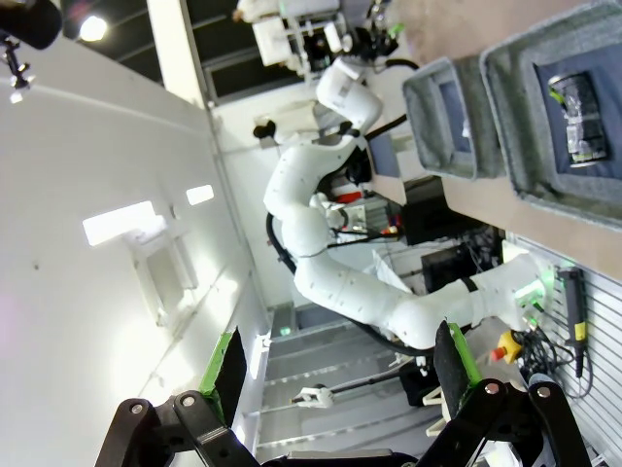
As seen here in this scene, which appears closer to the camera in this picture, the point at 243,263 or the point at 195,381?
the point at 195,381

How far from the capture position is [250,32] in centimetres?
543.5

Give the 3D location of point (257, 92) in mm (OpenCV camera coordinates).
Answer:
(-892, -2550, 5729)

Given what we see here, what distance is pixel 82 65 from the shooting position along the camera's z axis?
7.089ft

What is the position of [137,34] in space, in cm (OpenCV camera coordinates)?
(-296.9, -358.5, 494.5)

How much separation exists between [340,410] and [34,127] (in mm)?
3970

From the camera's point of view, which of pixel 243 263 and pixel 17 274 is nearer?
pixel 17 274

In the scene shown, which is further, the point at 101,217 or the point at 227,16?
the point at 227,16

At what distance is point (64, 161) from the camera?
1.857m

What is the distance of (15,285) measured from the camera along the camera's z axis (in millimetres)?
1253

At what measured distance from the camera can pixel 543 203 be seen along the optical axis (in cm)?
40.0

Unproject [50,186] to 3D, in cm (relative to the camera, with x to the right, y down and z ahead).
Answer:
(-150.6, -32.3, 167.4)

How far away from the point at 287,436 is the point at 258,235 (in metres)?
3.464

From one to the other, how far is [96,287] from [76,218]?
44.9 centimetres

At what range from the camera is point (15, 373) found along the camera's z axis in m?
1.090

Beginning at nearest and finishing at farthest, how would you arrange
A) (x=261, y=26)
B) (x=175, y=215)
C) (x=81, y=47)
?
(x=81, y=47)
(x=175, y=215)
(x=261, y=26)

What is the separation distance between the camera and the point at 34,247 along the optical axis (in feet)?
4.769

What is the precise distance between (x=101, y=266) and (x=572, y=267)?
7.812 ft

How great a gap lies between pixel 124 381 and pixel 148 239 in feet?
4.172

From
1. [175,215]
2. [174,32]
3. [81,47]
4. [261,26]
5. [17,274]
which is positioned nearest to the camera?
[17,274]

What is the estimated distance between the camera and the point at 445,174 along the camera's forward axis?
27.09 inches

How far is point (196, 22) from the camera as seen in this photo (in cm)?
537.5

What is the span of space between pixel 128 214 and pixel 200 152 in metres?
2.584
